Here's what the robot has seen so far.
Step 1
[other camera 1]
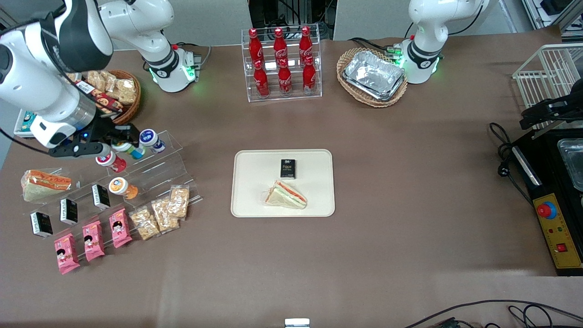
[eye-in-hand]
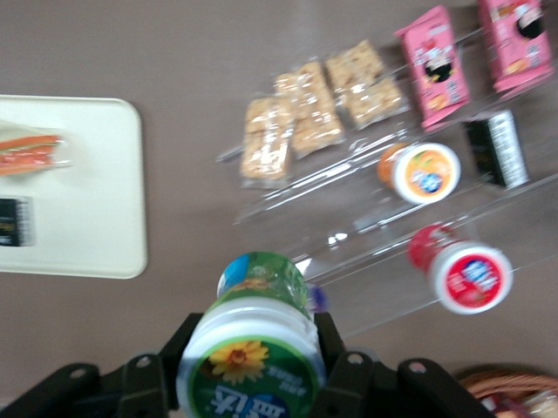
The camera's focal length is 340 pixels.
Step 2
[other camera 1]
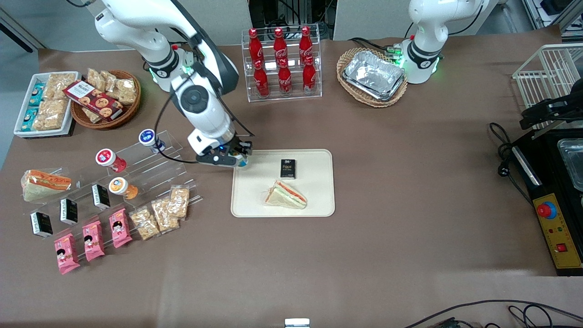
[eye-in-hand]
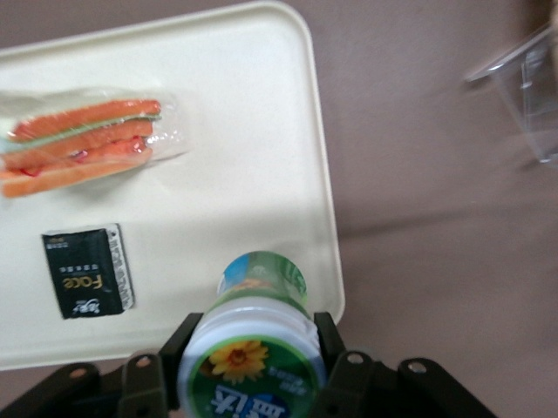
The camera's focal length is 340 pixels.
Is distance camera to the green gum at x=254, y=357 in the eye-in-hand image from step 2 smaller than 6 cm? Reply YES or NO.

NO

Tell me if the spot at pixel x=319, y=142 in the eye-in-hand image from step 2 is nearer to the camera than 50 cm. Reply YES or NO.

YES

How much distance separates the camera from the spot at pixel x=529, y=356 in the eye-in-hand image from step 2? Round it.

29 cm

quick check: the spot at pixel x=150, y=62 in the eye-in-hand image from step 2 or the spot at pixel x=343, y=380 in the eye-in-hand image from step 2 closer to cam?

The spot at pixel x=343, y=380 in the eye-in-hand image from step 2

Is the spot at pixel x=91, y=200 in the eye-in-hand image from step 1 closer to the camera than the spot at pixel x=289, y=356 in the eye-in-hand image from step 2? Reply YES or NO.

NO

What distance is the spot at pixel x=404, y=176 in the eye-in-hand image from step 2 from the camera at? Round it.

27 cm

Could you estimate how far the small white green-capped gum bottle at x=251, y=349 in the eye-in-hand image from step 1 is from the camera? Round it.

11 cm

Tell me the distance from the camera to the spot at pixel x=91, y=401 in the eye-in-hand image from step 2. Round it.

9 cm

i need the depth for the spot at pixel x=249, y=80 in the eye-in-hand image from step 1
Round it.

46 cm

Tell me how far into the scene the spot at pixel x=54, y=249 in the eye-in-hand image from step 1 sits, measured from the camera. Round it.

52 cm

